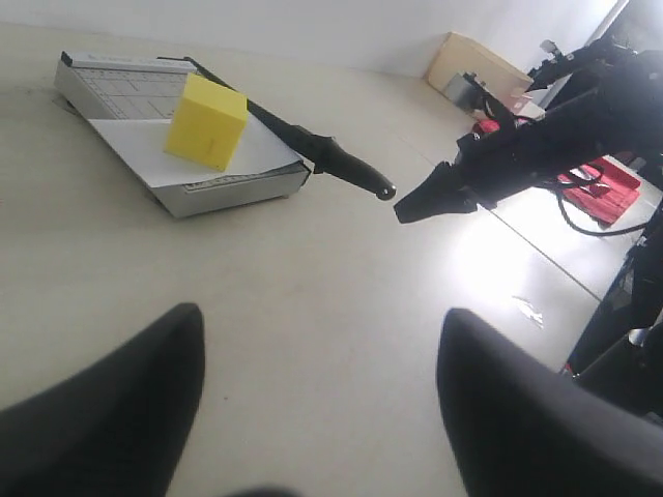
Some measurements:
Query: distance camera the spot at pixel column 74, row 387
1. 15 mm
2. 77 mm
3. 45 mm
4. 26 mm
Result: 2
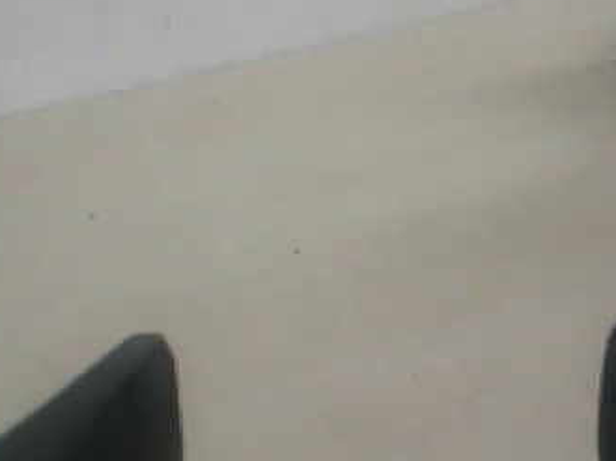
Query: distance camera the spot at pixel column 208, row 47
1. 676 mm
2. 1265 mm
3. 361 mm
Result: 1
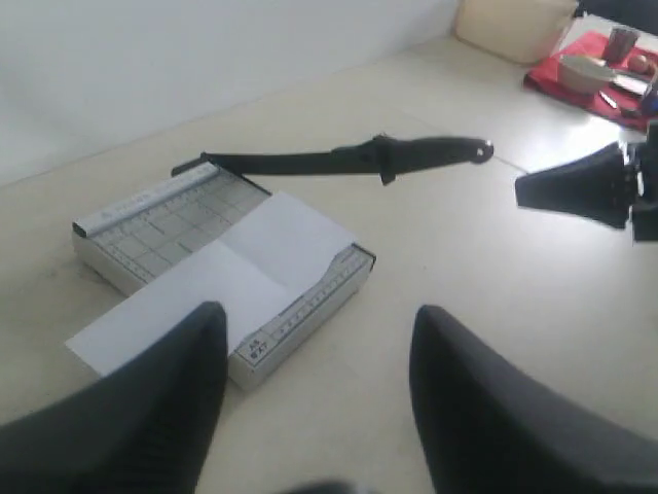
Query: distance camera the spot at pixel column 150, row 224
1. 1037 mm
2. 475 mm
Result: 2
